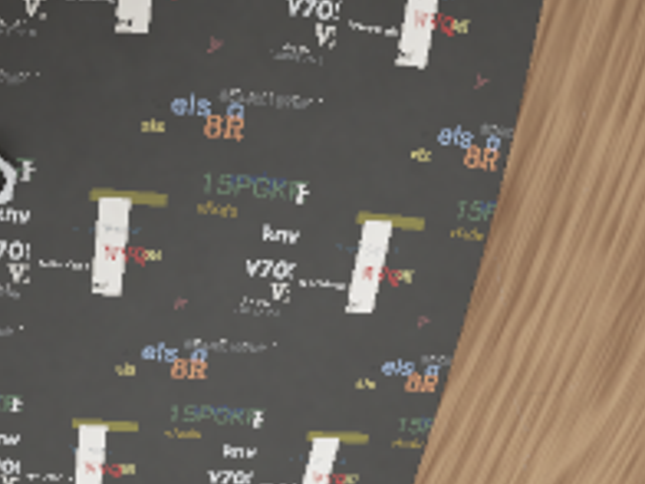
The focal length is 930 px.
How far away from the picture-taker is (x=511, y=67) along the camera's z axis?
173 millimetres

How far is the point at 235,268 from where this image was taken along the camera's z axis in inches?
6.96

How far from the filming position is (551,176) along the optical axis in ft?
0.761

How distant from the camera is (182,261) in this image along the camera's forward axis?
0.174 meters

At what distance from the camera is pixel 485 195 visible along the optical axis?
183 mm

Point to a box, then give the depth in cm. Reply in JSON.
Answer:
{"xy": [80, 11], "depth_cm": 15.1}
